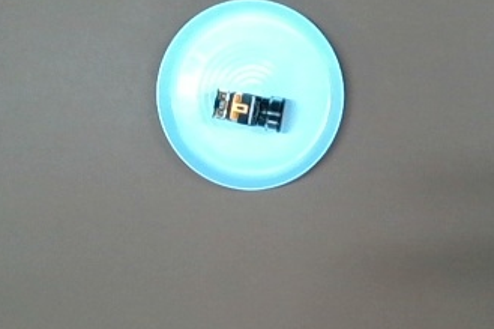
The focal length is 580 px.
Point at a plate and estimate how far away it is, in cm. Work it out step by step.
Pixel: (275, 39)
Endpoints: (156, 94), (344, 94)
Span in pixels = 344 - 156 = 188 px
Actual span ~ 18.5 cm
Depth = focal length * actual span / span in pixels = 580 * 18.5 / 188 = 57.1 cm
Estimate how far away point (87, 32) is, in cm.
58.6
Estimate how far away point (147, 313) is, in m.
0.628
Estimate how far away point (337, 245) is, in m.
0.609
